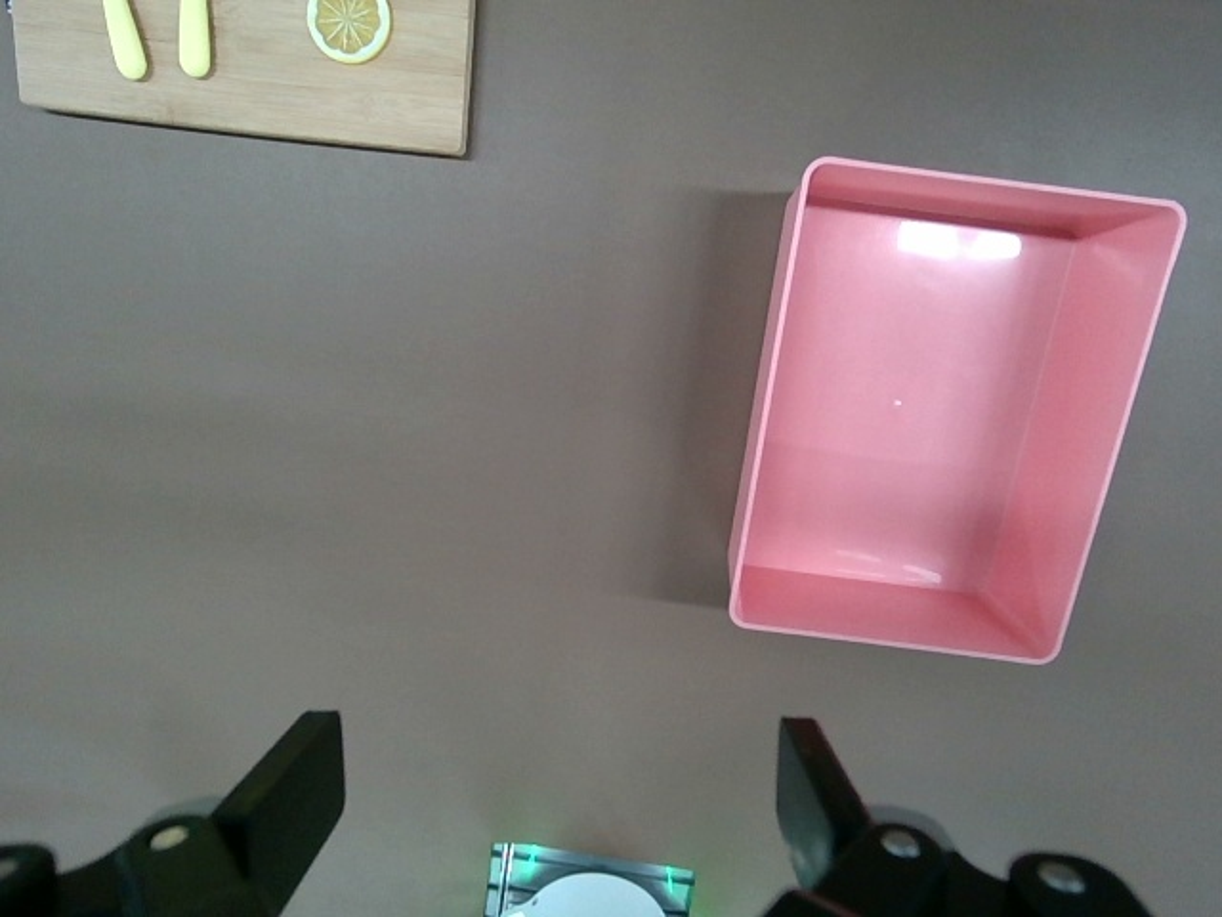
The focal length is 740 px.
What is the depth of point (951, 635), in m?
0.55
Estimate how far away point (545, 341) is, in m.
0.59
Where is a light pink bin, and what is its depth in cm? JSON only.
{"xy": [961, 319], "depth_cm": 56.7}
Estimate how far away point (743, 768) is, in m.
0.67
